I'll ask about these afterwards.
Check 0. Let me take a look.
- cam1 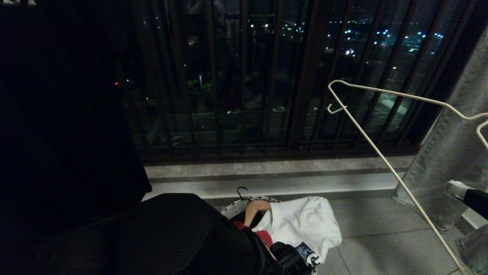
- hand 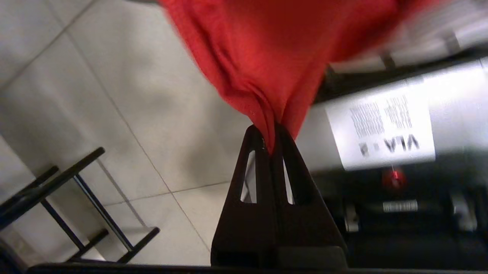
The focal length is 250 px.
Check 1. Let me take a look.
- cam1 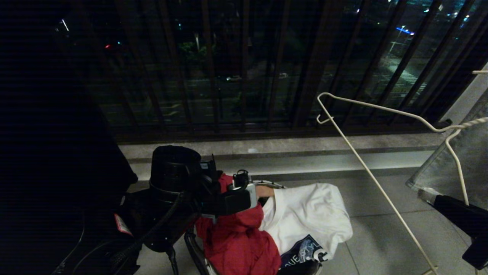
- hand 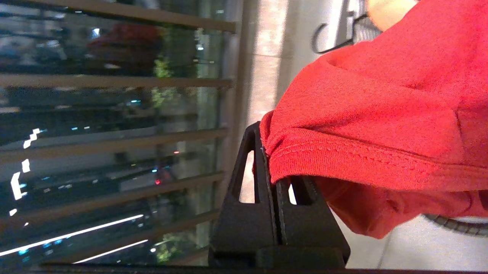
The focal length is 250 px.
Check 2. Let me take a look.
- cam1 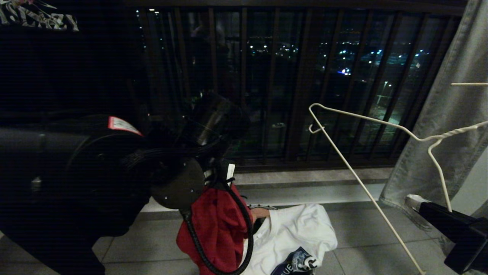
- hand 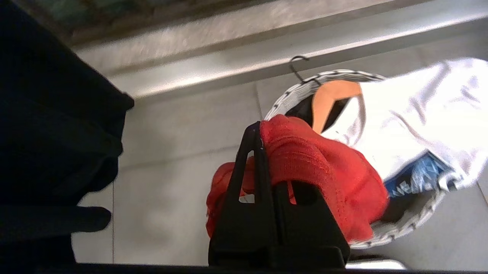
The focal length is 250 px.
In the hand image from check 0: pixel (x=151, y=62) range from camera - 26.8 inches
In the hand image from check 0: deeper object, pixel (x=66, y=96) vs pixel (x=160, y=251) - Pixel (x=160, y=251)
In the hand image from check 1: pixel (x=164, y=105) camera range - 21.9 inches
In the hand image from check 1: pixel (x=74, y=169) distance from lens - 21.2 inches
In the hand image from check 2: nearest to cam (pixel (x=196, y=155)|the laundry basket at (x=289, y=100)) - The laundry basket at (x=289, y=100)
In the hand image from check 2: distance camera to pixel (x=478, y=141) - 15.5 inches
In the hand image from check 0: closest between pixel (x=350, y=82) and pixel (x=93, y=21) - Pixel (x=350, y=82)
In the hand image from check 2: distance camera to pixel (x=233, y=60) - 31.1 inches
